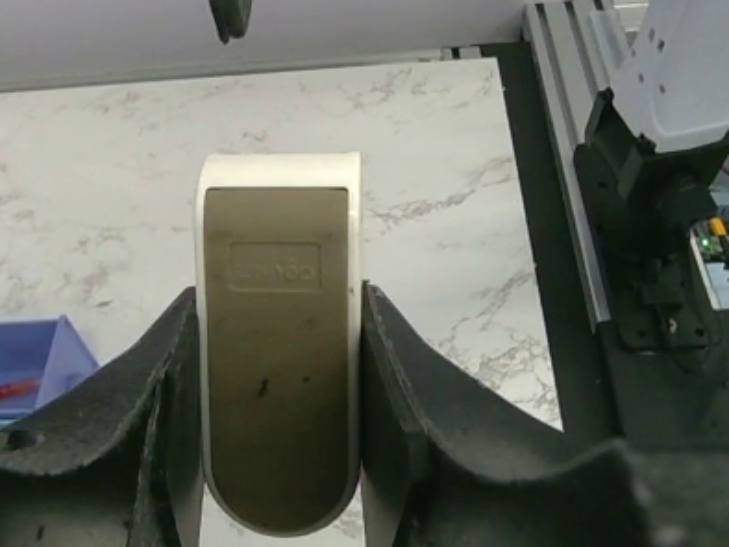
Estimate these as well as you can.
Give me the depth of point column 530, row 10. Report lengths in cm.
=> 76.7 cm
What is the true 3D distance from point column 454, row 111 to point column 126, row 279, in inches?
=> 13.5 in
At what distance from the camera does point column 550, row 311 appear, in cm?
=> 58.3 cm
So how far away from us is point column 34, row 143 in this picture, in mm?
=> 714 mm
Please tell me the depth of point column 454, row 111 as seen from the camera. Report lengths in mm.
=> 699 mm
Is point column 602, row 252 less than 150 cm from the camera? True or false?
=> true
